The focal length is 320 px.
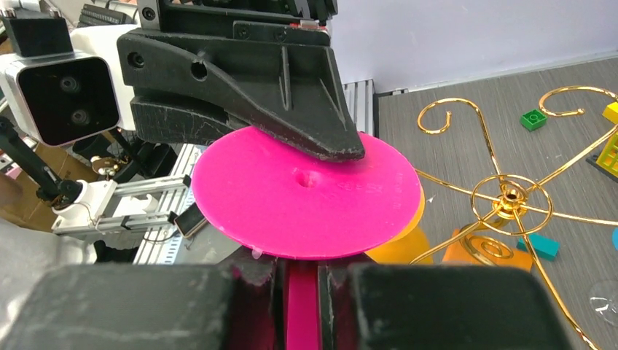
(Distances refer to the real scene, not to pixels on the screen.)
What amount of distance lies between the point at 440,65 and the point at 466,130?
232 mm

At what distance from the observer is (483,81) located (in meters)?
0.748

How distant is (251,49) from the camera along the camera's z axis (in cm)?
14.7

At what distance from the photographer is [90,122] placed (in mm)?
170

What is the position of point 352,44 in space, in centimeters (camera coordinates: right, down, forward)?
(10.6, -33.3, 79.8)

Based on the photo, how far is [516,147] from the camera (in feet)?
2.042

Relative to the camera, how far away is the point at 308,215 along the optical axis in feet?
0.297

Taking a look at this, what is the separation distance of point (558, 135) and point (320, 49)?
65.9 centimetres

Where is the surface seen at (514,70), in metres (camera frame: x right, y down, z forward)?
(0.479, -0.248, 0.732)

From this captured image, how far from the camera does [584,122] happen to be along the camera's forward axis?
606mm

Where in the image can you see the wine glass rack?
(508, 195)

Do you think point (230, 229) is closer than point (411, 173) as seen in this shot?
Yes

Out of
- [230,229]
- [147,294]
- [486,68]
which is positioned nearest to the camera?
[147,294]

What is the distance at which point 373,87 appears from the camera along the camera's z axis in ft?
2.893

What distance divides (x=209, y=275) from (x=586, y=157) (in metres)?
0.732

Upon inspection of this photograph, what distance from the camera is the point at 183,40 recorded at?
0.139 metres

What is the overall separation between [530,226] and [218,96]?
586 millimetres

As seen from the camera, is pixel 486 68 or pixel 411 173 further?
pixel 486 68
